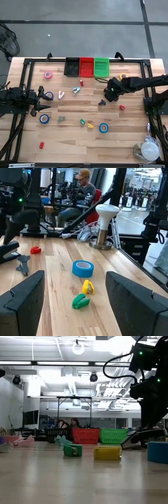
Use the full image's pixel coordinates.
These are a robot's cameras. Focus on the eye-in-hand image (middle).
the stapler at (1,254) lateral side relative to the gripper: left
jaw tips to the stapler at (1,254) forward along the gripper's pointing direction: 34 cm
